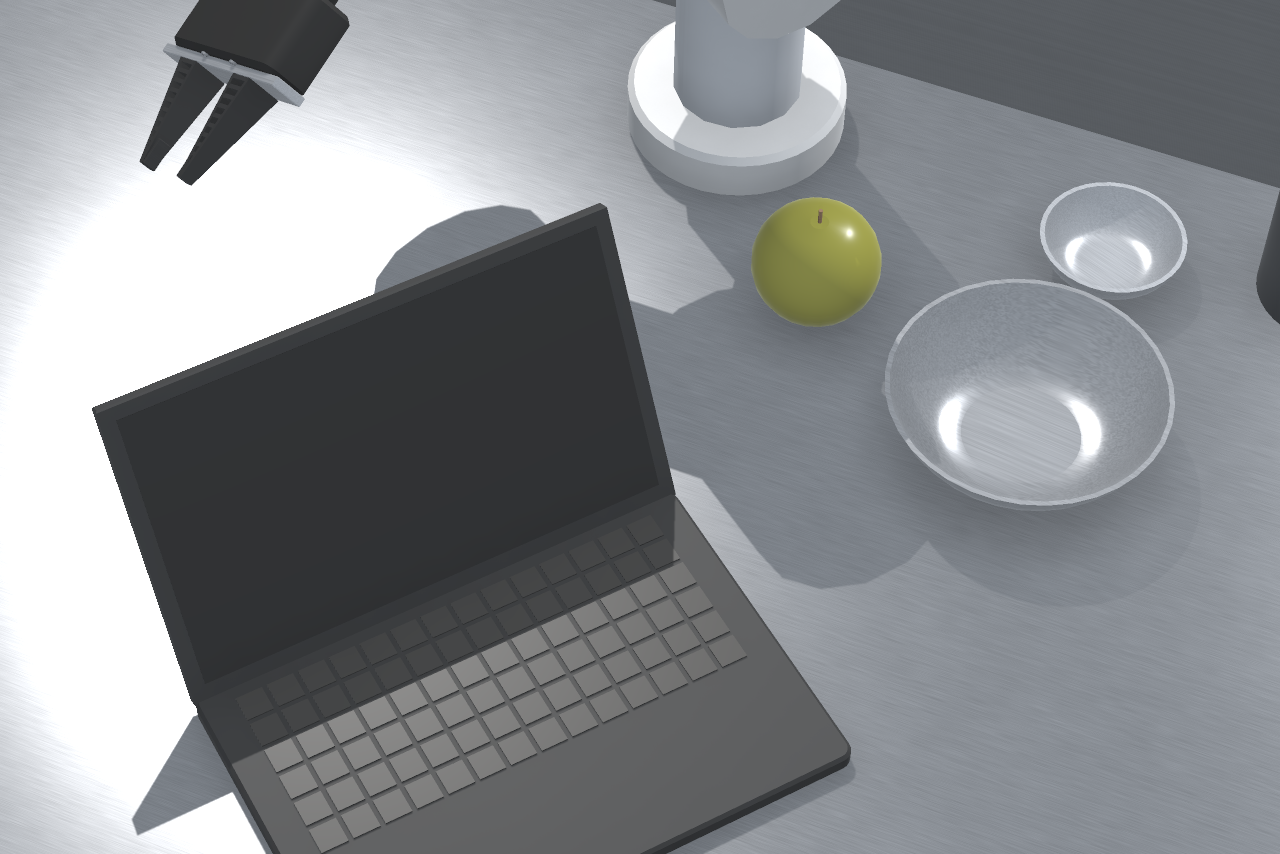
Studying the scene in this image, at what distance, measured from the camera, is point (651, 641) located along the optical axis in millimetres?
1677

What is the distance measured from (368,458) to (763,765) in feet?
0.90

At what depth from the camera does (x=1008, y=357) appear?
1.81 m

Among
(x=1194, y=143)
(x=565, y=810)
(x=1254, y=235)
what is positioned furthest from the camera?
(x=1194, y=143)

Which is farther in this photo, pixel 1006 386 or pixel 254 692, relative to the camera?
pixel 1006 386

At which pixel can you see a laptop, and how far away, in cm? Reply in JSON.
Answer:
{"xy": [458, 575], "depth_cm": 169.6}

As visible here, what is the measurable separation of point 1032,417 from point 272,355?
1.557 feet

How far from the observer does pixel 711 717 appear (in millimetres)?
1648

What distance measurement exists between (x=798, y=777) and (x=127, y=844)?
364mm

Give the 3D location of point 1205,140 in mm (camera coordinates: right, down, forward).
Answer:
(451, -228, 2380)

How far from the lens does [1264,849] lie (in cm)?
161.5

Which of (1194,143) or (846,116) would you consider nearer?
(846,116)

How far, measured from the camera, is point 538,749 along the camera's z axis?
163.4 centimetres

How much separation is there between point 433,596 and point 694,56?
1.301 feet

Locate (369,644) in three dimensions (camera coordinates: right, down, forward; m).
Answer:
(-0.152, 0.122, 1.673)

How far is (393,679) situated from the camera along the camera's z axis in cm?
165.9

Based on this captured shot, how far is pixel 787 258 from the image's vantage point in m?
1.79

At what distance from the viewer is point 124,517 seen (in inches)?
68.54
